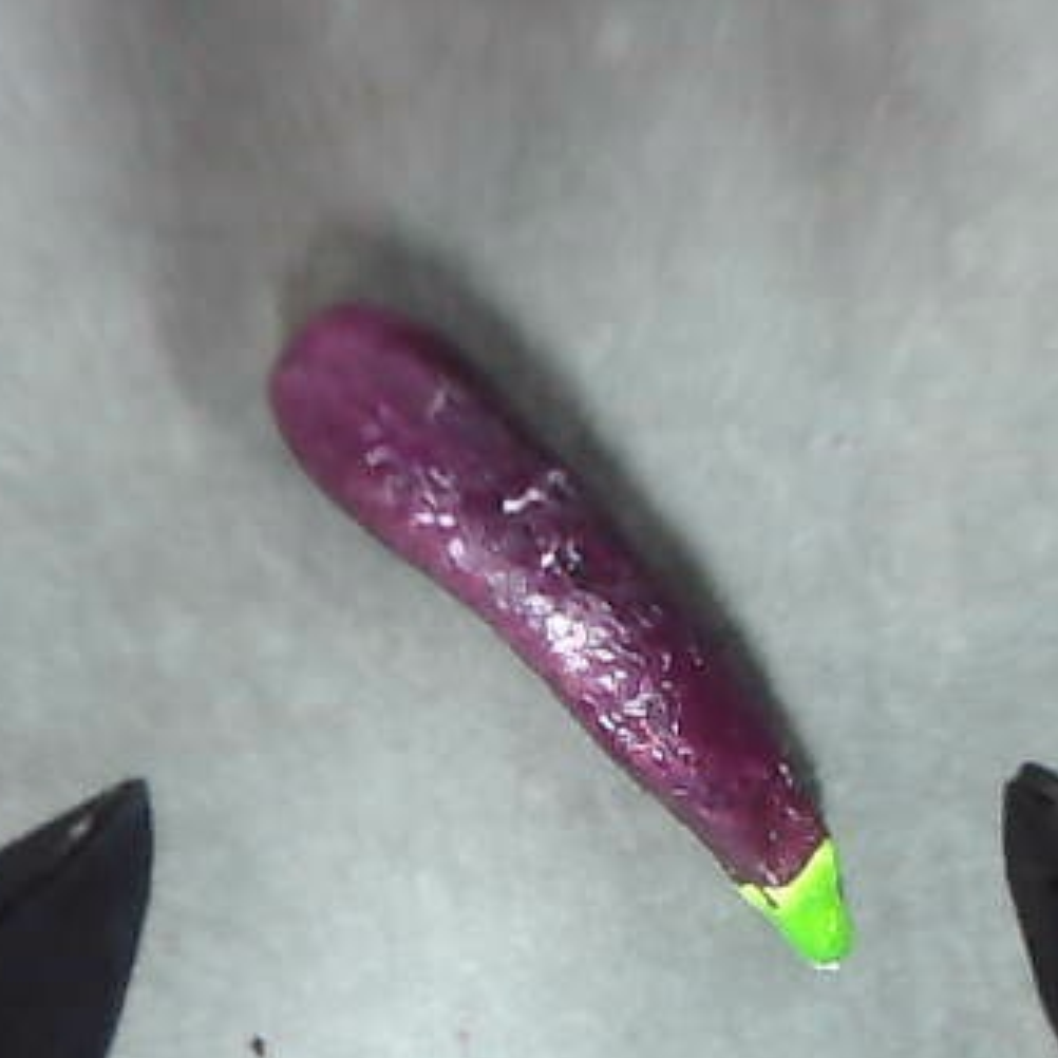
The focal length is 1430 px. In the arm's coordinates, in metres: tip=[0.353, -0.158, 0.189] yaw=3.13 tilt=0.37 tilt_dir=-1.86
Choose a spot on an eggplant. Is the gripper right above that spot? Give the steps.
Eggplant: at (546, 603)
Where the gripper would land: (500, 651)
Error right in the picture ≈ 0.007 m
Error up in the picture ≈ 0.012 m
Picture right, in the arm's axes = (cos(yaw), sin(yaw)) = (cos(3.13), sin(3.13)) = (-1.000, 0.012)
Picture up, in the arm's axes = (-sin(yaw), cos(yaw)) = (-0.012, -1.000)
Move = error right × picture right + error up × picture up = 0.007 × (-1.000, 0.012) + 0.012 × (-0.012, -1.000) = (-0.007, -0.012) m
New position = tip + move = (0.353, -0.158) + (-0.007, -0.012) = (0.346, -0.170) m
Distance to move = √((-0.007)² + (-0.012)²) = 0.014 m
Lined up (within 0.02 m)? 0.014 < 0.02, so yes
